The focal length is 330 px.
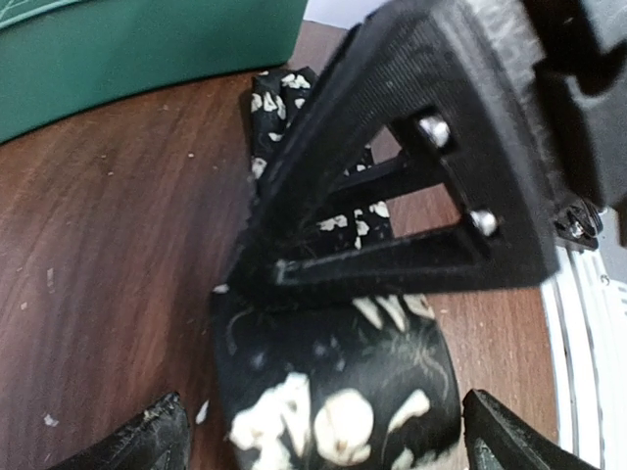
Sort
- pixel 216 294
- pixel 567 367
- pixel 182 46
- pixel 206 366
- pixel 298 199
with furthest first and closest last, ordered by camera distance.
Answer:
pixel 182 46 > pixel 567 367 > pixel 206 366 > pixel 216 294 > pixel 298 199

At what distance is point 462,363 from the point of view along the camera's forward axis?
142 millimetres

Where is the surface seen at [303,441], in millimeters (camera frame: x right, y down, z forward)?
(-4, 45, 66)

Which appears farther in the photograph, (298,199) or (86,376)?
(86,376)

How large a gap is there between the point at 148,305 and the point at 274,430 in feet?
0.293

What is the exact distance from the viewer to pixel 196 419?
108mm

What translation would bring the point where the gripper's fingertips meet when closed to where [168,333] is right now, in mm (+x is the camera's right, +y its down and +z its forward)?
(-64, -16, 29)

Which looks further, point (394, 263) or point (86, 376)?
point (86, 376)

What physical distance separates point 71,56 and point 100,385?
18.0 centimetres

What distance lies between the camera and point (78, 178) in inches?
5.84

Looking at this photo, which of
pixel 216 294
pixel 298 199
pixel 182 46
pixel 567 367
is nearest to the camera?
pixel 298 199

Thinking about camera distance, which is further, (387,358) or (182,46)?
(182,46)

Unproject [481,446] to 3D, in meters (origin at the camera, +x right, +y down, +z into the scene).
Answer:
(0.046, 0.059, 0.076)

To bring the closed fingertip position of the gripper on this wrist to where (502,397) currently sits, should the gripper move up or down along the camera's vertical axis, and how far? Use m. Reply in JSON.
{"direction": "down", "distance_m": 0.024}

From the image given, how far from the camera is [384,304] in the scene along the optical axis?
85 mm

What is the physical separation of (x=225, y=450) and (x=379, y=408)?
0.236ft

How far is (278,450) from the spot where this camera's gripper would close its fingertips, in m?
0.032

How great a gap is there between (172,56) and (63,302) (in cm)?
16.2

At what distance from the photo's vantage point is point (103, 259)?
0.130 m

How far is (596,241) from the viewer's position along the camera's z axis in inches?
8.15

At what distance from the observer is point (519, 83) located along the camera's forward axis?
0.130 feet

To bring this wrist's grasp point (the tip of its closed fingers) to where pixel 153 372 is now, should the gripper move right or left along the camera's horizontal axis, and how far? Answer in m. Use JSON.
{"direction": "left", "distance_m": 0.069}

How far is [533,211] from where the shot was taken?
0.169ft

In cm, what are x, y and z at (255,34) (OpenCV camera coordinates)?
(-4.7, -14.5, 19.3)

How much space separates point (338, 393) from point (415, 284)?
3.1cm

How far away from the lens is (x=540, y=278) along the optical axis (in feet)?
0.200

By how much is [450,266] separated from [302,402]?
45 millimetres
